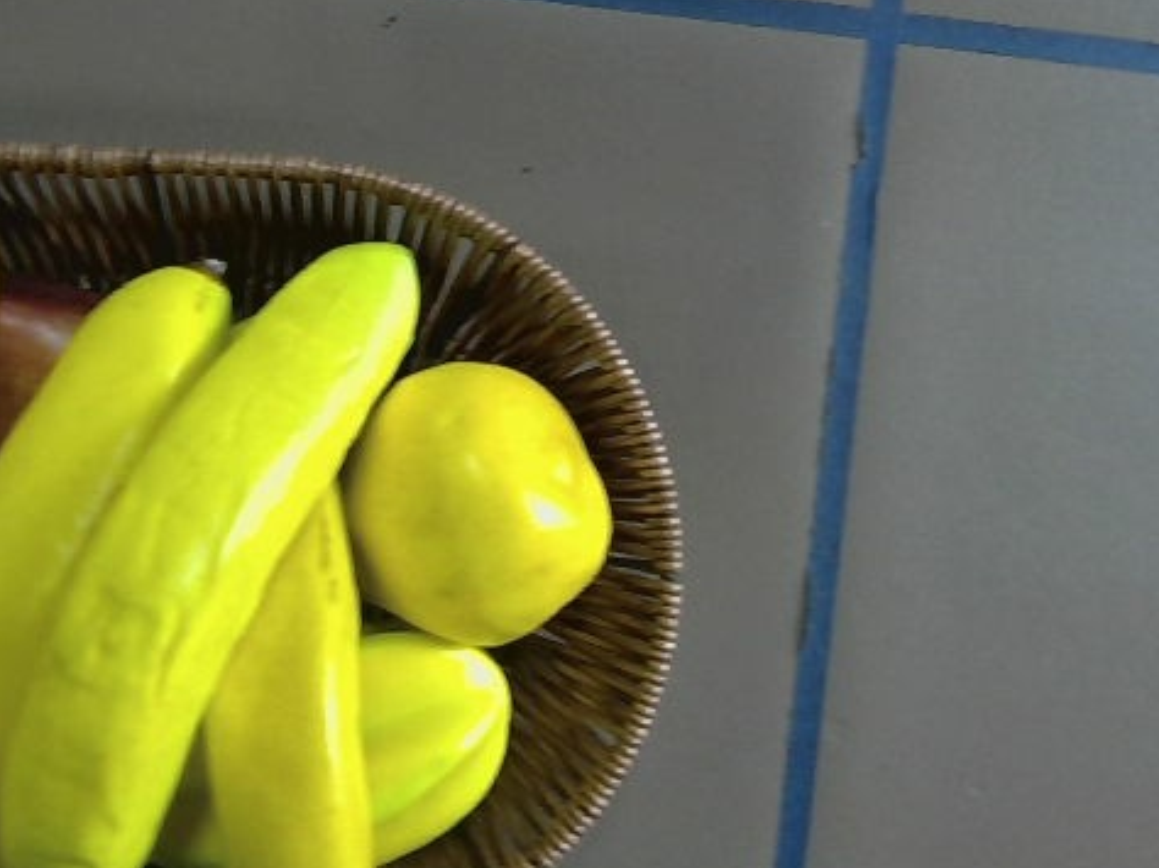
How wide is the round yellow fruit at [480, 514] from the gripper's point of view?
(a) 0.070 m (b) 0.036 m
(a) 0.070 m
The round yellow fruit at [480, 514] is how far from the camera?
(a) 0.731 m (b) 1.165 m (c) 0.459 m (d) 0.288 m
(d) 0.288 m
